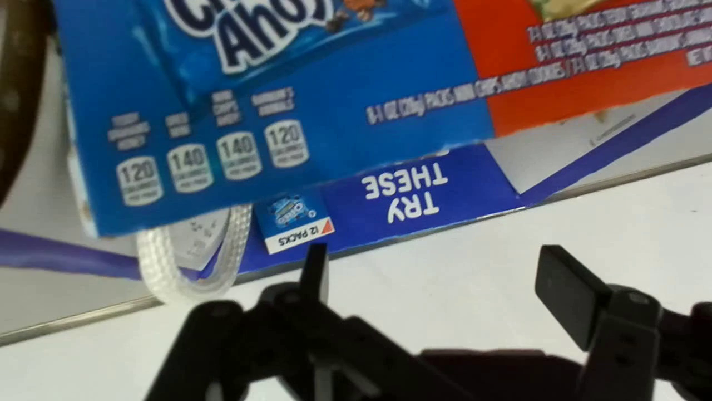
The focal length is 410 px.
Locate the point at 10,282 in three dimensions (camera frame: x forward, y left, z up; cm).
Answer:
(26.7, 22.7, -5.2)

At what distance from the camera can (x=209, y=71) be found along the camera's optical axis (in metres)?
0.12

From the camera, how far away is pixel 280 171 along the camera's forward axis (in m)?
0.12

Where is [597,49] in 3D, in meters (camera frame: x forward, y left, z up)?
(0.136, -0.080, 0.051)

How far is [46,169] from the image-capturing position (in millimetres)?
118

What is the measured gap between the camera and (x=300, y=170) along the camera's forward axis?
0.391 ft

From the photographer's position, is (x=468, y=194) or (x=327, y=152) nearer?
(x=327, y=152)

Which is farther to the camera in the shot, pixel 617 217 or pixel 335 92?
pixel 617 217

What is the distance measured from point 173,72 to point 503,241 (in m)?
0.25

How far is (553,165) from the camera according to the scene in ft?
0.83

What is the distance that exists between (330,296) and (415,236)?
0.07 metres

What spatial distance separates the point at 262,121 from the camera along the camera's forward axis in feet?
0.39

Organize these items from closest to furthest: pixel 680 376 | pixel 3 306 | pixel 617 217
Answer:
pixel 680 376, pixel 3 306, pixel 617 217

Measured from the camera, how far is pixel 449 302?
287 millimetres

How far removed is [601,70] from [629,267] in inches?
8.84

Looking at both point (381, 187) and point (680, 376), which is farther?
point (381, 187)

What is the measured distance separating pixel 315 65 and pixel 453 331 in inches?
8.66

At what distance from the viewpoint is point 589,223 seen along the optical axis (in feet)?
1.01

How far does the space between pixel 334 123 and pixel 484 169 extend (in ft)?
0.64

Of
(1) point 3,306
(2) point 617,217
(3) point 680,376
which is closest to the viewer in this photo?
(3) point 680,376

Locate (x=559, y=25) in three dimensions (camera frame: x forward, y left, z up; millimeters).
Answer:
(136, -67, 59)

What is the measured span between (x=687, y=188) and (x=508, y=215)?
0.494 ft

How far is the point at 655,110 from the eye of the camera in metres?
0.19
